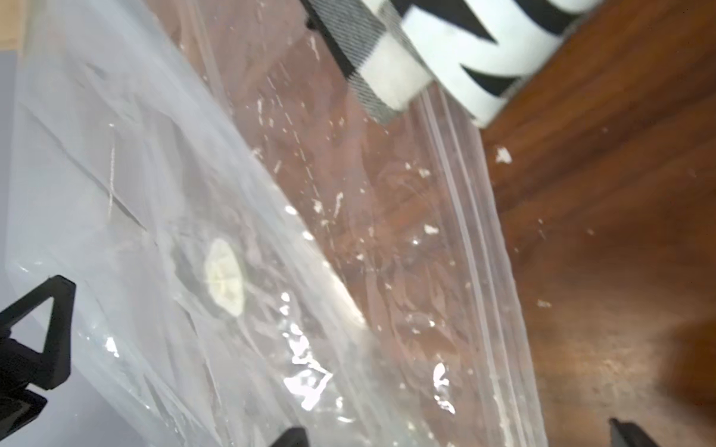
Query: Give me the direct distance from the spot at pixel (233,22) to the spot at pixel (558,102). Measure in millimeters. No need to be exact. Digits only.
Result: 215
Query: At what distance from the camera does the spot at pixel (558,102) appear, in millimeters? No need to be exact. Digits only.
Result: 113
Query: distance camera the spot at pixel (497,388)
Measure in millimeters. No need to be exact. Digits only.
Result: 139
Query: Let me know the depth of the spot at pixel (386,95). Measure in millimeters. No need to be exact. Digits only.
Result: 131
Query: Is the camera more than 50 millimetres away from the spot at pixel (576,442)?
Result: yes
Query: How far is the spot at pixel (576,442) located from the spot at pixel (386,95), in millimeters? No need to be exact. Digits only.
Result: 120
Query: Let me know the depth of the spot at pixel (273,113). Measure in millimeters. No need to be exact. Digits only.
Result: 237
Query: Which one is less deep in the scene, the spot at pixel (559,33) or the spot at pixel (233,22)?
Result: spot at pixel (559,33)
